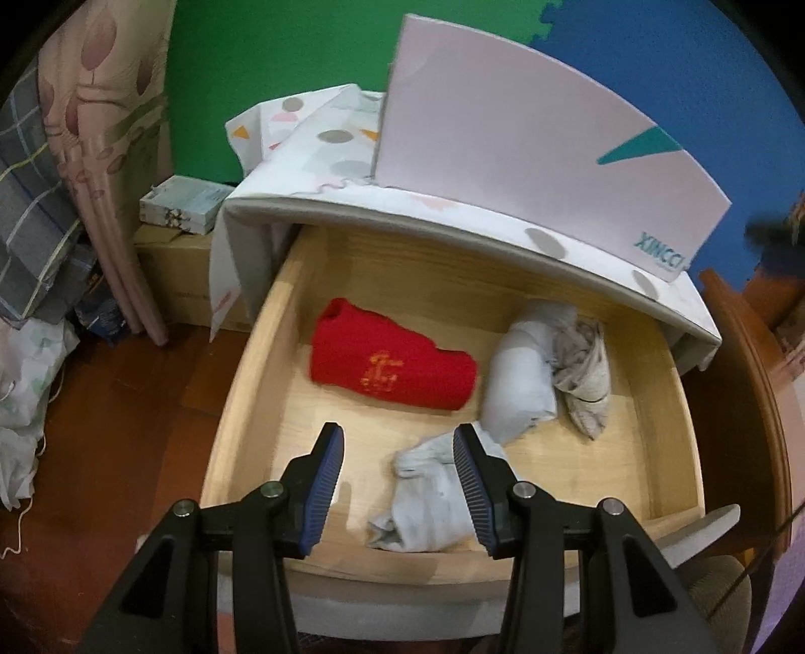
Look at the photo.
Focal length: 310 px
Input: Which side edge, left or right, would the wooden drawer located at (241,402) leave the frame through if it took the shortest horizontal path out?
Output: left
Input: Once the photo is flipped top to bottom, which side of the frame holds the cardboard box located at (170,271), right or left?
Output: left
